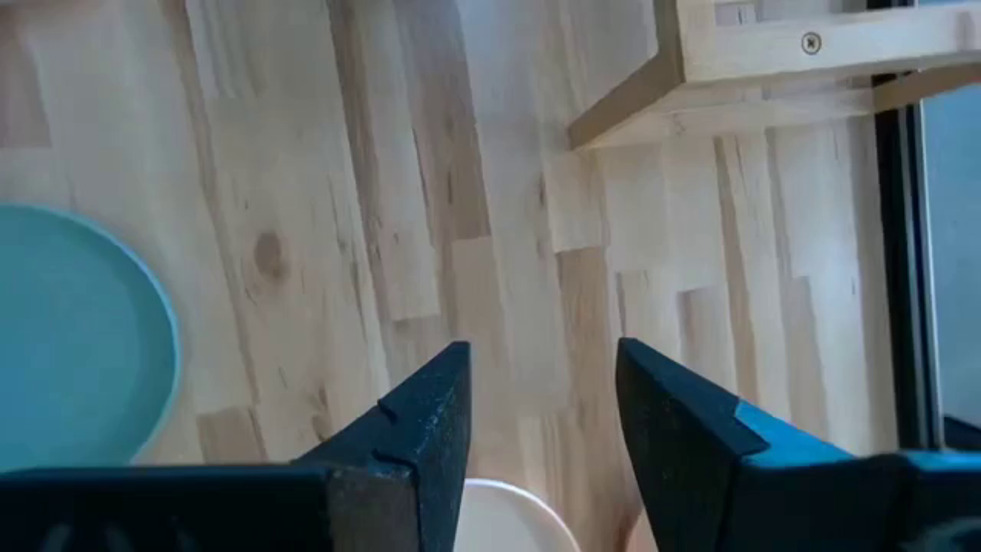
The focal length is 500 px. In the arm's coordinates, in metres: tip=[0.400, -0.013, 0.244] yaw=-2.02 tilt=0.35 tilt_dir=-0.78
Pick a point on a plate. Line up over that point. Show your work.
Plate: pixel (89, 344)
Going straight down, the gripper lands at: (475, 290)
Gap right in the picture ≈ -0.255 m
Gap up in the picture ≈ -0.033 m
Picture right, in the arm's axes = (cos(yaw), sin(yaw)) = (cos(-2.02), sin(-2.02)) = (-0.434, -0.901)
Picture up, in the arm's axes = (-sin(yaw), cos(yaw)) = (0.901, -0.434)
Move = gap right × picture right + gap up × picture up = -0.255 × (-0.434, -0.901) + (-0.033) × (0.901, -0.434) = (0.081, 0.244) m
New position = tip + move = (0.400, -0.013) + (0.081, 0.244) = (0.481, 0.231) m
Length of the move = √(0.081² + 0.244²) = 0.257 m
Lined up before the move (within 0.02 m)? 0.257 ≥ 0.02, so no
